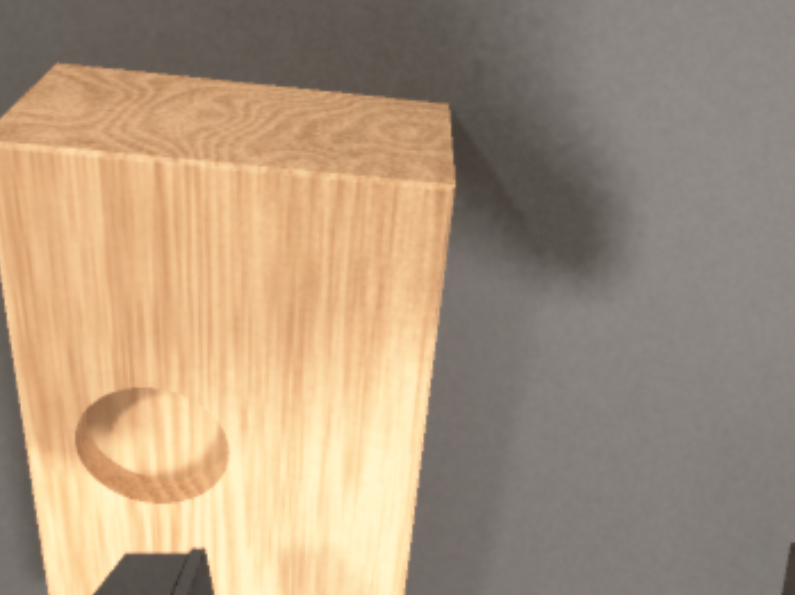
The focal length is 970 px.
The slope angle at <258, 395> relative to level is 0°.
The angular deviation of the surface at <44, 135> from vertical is 1°.
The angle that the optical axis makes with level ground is 59°.
